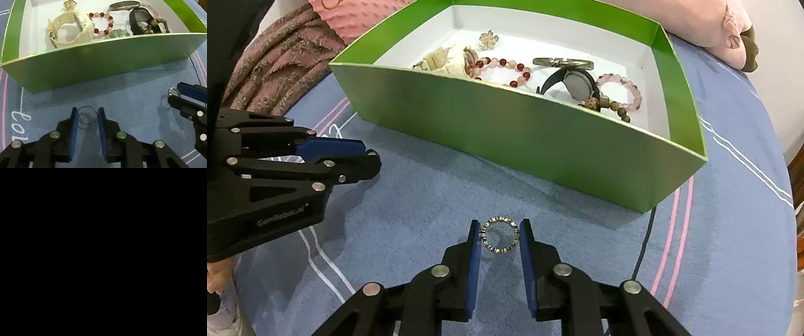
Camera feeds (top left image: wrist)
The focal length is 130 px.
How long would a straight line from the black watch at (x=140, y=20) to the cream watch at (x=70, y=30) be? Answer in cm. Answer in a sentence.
The black watch at (x=140, y=20) and the cream watch at (x=70, y=30) are 12.5cm apart.

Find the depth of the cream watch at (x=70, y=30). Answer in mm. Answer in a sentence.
From the lens, the cream watch at (x=70, y=30) is about 181mm away.

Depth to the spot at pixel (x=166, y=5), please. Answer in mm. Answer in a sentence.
Relative to the camera, the spot at pixel (x=166, y=5) sits at a depth of 204mm.

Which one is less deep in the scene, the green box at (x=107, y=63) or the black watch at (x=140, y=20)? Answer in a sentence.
Looking at the green box at (x=107, y=63) and the black watch at (x=140, y=20), what sits nearer the lens is the green box.

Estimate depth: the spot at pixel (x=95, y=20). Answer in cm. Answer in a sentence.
The estimated depth of the spot at pixel (x=95, y=20) from the camera is 19.7cm.

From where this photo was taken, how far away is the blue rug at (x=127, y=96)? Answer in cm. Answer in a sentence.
The blue rug at (x=127, y=96) appears at a camera distance of 15.4cm.

